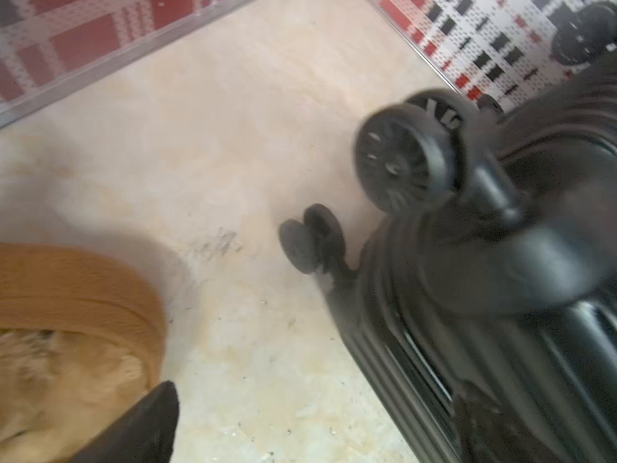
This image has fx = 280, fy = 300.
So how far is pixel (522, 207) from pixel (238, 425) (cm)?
24.3 centimeters
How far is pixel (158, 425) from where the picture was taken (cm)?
I'd estimate 8.5 centimeters.
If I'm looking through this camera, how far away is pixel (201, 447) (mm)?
Somewhere near 217 millimeters.
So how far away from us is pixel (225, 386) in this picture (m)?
Roughly 0.234 meters from the viewpoint.
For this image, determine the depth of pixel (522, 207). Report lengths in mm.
121 millimeters or so.
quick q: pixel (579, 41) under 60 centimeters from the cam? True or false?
True.
